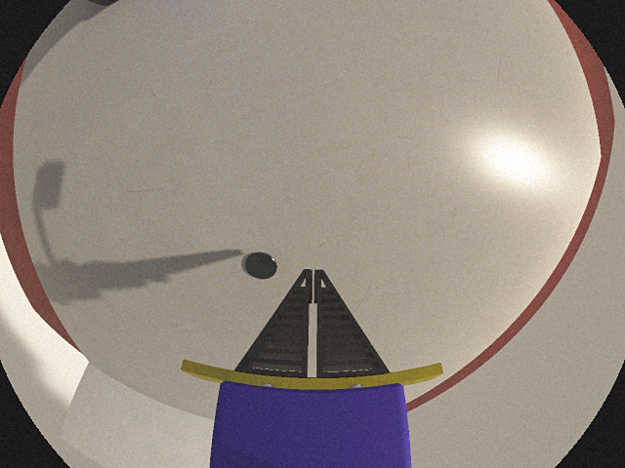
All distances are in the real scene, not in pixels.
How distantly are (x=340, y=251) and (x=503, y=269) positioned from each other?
234 millimetres

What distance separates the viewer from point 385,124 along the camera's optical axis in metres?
0.112

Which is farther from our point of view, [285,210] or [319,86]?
[285,210]

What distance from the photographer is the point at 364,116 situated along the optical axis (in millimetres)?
109

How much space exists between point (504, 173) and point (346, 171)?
0.512ft

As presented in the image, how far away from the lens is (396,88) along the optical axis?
100 mm

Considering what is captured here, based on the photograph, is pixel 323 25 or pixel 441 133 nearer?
pixel 323 25

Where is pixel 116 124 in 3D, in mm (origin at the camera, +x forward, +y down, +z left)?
(89, -80, 142)

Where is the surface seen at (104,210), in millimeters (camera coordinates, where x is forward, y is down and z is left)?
(117, -21, 182)

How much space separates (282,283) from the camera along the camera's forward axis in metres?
0.163

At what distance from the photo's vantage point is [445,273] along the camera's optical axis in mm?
176

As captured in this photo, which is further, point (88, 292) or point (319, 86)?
point (88, 292)

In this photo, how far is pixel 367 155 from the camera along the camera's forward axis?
12.1cm

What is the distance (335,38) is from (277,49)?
0.113 ft

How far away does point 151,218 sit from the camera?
5.01 inches

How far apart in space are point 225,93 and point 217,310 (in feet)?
0.585

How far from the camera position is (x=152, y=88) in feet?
0.276

